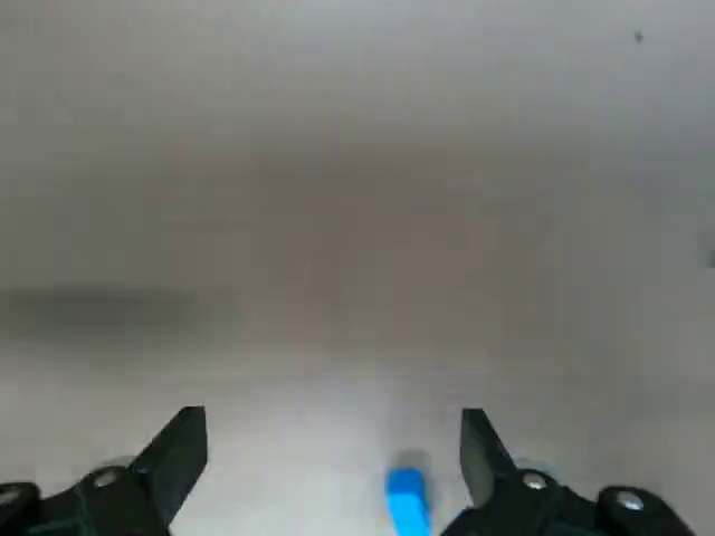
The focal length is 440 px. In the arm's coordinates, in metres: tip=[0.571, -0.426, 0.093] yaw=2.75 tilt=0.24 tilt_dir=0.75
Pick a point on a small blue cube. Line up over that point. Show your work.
Small blue cube: at (406, 490)
Spot straight below the gripper: (364, 307)
Error right in the image ≈ 0.027 m
Error up in the image ≈ -0.115 m
Image right, in the arm's axes = (cos(yaw), sin(yaw)) = (cos(2.75), sin(2.75)) = (-0.924, 0.382)
Image up, in the arm's axes = (-sin(yaw), cos(yaw)) = (-0.382, -0.924)
Move = error right × image right + error up × image up = 0.027 × (-0.924, 0.382) + (-0.115) × (-0.382, -0.924) = (0.019, 0.117) m
Target = tip + move = (0.571, -0.426) + (0.019, 0.117) = (0.590, -0.309) m
Distance to move = √(0.019² + 0.117²) = 0.119 m
Lined up before moving (within 0.02 m)? 0.119 ≥ 0.02, so no
